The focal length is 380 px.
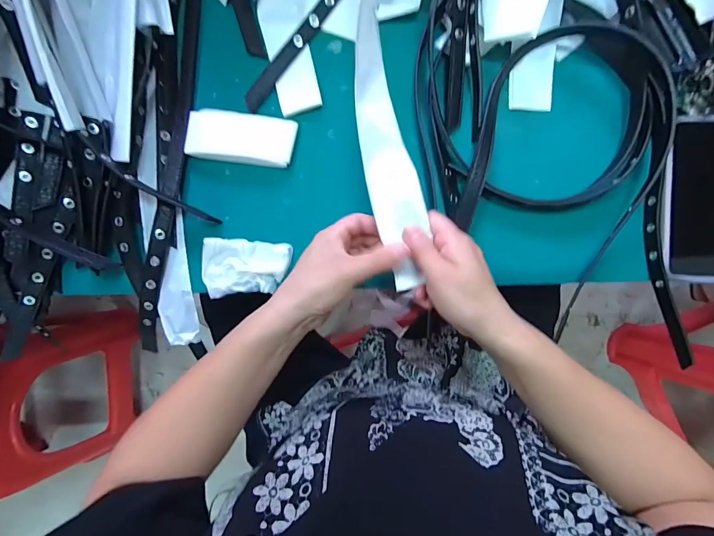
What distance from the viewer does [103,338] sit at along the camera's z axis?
3.444 feet

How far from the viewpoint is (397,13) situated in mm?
418

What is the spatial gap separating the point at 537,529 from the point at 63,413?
159.7cm

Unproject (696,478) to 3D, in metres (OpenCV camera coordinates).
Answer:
(0.243, 0.151, 0.269)

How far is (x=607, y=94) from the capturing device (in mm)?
420

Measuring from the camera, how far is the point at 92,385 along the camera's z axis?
51.39 inches

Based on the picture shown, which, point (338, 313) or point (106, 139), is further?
point (338, 313)

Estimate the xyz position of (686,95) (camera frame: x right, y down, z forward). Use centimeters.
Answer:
(35.9, -18.7, 41.0)

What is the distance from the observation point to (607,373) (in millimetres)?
1122

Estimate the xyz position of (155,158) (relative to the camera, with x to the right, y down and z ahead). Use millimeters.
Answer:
(-227, -123, 424)

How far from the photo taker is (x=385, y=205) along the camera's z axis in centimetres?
32.7

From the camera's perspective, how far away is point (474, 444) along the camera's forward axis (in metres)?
0.252

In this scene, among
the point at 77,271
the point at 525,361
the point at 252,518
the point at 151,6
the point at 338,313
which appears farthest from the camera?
the point at 338,313

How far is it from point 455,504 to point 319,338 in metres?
0.448

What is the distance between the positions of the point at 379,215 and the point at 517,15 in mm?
260

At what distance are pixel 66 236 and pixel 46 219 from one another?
2.5 centimetres

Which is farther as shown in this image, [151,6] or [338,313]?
[338,313]

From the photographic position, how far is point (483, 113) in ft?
1.309

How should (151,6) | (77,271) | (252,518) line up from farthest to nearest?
(77,271), (151,6), (252,518)

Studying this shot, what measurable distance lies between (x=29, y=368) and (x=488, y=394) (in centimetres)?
91.5

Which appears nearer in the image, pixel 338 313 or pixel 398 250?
pixel 398 250

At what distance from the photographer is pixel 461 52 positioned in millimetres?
401

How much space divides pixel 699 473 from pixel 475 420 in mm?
164
